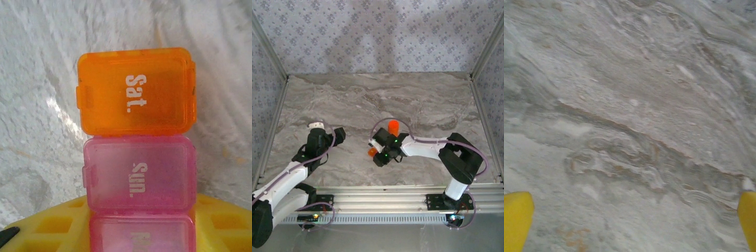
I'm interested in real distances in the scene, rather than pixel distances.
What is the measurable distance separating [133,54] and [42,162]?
0.08m

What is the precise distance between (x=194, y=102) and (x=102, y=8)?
0.07 meters

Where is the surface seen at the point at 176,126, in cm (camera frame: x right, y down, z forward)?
(1.7, 0.0, 6.8)

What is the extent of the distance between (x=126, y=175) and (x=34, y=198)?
0.240 feet

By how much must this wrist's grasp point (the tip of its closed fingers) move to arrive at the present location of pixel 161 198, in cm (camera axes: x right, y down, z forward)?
(0.6, -1.0, -2.1)

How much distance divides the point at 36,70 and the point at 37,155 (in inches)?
1.80

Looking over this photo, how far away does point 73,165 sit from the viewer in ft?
0.36

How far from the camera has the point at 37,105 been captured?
0.11m

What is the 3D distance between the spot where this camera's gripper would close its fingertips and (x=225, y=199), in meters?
0.04

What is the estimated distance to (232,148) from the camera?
90 mm

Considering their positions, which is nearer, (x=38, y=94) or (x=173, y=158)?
(x=173, y=158)

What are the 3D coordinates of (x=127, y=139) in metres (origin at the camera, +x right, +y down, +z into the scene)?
(0.001, 0.005, 0.071)

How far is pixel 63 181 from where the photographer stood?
4.43 inches

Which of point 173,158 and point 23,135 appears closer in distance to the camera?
point 173,158

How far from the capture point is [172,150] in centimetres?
6.8

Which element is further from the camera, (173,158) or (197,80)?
(197,80)

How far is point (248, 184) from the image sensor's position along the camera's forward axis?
3.55 inches

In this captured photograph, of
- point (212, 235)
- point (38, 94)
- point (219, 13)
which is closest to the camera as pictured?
point (212, 235)

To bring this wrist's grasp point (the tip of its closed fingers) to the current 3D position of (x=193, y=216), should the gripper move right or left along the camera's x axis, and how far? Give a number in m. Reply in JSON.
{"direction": "right", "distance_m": 0.018}

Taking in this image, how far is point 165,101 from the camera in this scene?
67 millimetres

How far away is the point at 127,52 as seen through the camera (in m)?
0.07

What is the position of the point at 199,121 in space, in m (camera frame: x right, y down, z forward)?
(0.034, -0.002, 0.092)

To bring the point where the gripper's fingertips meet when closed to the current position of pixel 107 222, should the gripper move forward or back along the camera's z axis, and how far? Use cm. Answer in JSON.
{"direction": "back", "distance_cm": 1.7}

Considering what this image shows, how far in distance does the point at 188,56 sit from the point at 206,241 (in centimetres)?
5.9

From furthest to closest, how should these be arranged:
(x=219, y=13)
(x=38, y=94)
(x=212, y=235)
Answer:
(x=38, y=94) > (x=219, y=13) > (x=212, y=235)

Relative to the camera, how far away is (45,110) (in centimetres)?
11.1

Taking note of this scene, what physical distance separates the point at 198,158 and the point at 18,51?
0.352 feet
